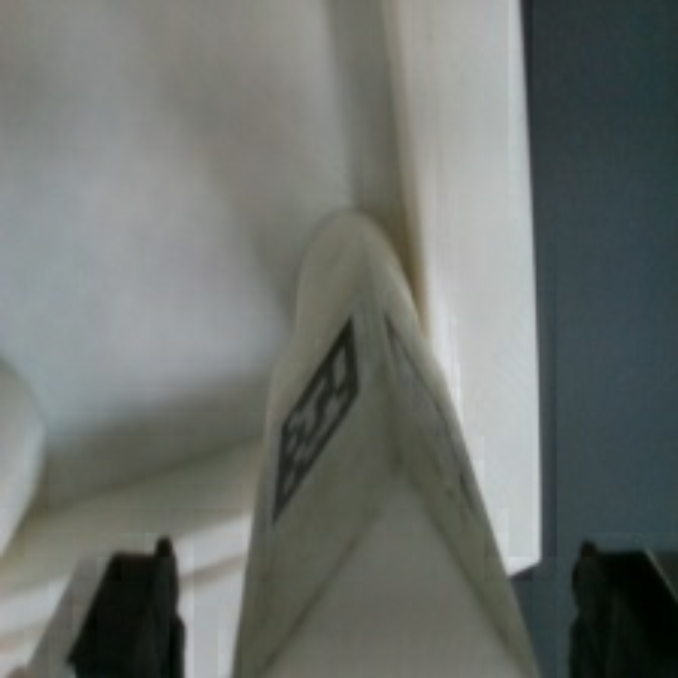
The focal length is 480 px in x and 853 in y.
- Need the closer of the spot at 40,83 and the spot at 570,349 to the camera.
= spot at 40,83
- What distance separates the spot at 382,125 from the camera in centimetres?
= 13.6
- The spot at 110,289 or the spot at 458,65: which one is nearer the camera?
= spot at 458,65
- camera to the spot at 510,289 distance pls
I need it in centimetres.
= 12.0
